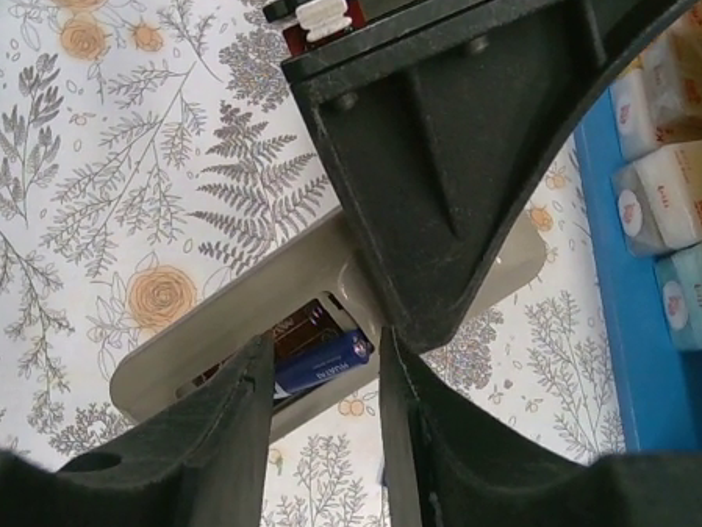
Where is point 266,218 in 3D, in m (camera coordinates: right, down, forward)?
(-0.054, -0.029, 0.391)

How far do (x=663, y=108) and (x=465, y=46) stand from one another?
39.2 centimetres

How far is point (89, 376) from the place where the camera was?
33.4 centimetres

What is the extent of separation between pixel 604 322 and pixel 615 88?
0.19m

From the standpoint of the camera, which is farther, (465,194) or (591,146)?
(591,146)

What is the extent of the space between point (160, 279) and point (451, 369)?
0.19m

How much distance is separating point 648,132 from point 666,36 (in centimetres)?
7.0

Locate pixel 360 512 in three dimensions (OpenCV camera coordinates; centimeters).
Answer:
(0.5, 14.7, 36.2)

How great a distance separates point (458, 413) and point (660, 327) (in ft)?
1.37

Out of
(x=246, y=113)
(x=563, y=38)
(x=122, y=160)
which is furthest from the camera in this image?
(x=246, y=113)

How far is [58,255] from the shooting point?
345 millimetres

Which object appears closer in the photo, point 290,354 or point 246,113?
point 290,354

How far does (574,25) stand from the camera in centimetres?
13.0

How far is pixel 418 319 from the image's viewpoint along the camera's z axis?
0.16 m

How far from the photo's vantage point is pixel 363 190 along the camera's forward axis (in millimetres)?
144

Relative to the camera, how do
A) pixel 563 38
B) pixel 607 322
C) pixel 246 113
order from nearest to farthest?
pixel 563 38
pixel 246 113
pixel 607 322

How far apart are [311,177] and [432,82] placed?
27.9cm

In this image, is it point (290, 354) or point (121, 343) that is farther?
point (121, 343)

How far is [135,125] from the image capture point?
379 millimetres

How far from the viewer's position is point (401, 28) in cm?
11.8

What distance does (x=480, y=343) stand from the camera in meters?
0.42

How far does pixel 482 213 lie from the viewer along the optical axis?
15.0 cm

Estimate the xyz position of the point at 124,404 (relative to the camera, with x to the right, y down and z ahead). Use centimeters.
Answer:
(-6.7, 4.2, 18.0)
